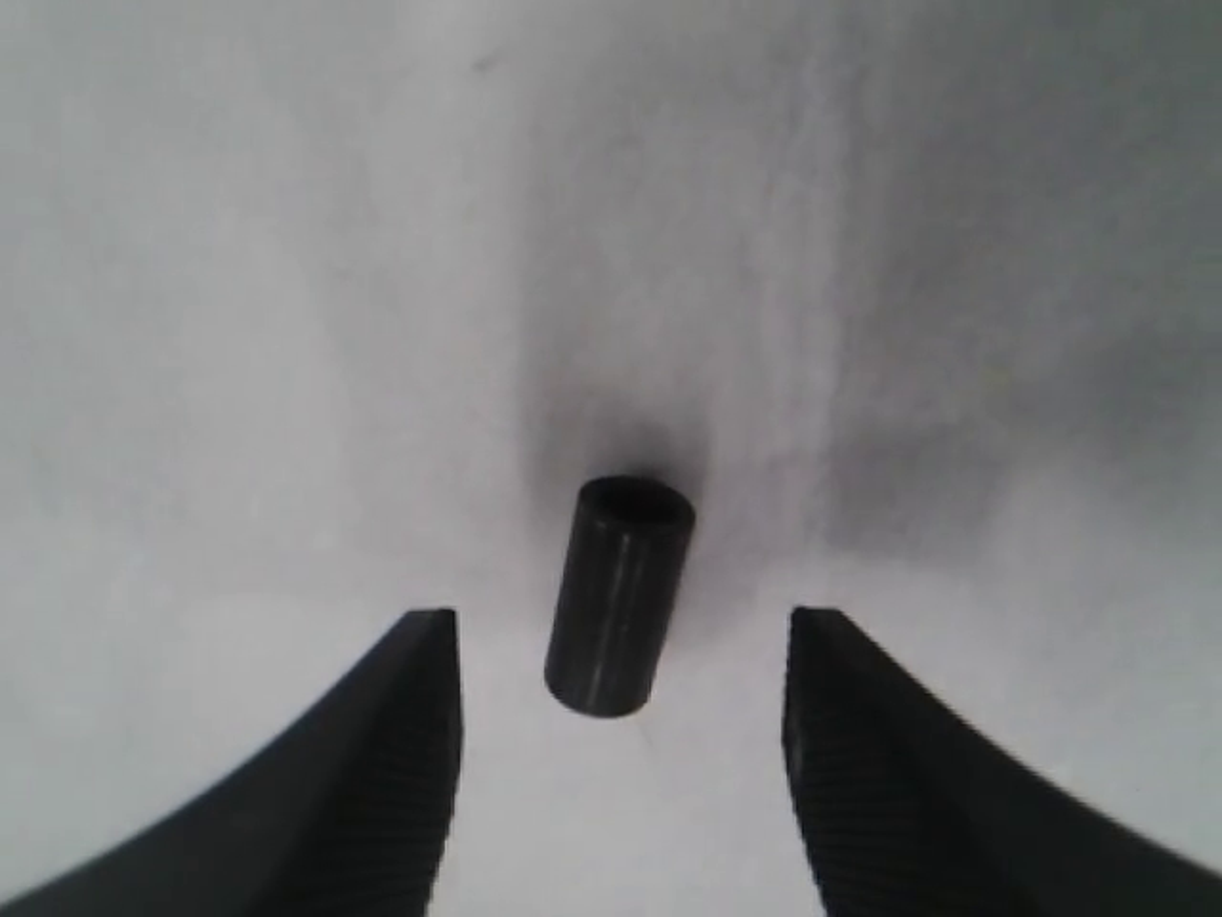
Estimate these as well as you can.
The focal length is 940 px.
[request] In the real world, how long is the smooth black cylindrical sleeve near (615, 595)? Give it in cm. Tell me briefly.
[reply] The overall length of the smooth black cylindrical sleeve near (615, 595) works out to 3.7 centimetres.
[request] Would you say the smooth black cylindrical sleeve near (615, 595) is wider than 0.7 centimetres? Answer yes or no.
[reply] Yes
[request] How far does the camera sit from the smooth black cylindrical sleeve near (615, 595)? Give it in cm. Tell me briefly.
[reply] The smooth black cylindrical sleeve near (615, 595) sits 13.8 centimetres from the camera.
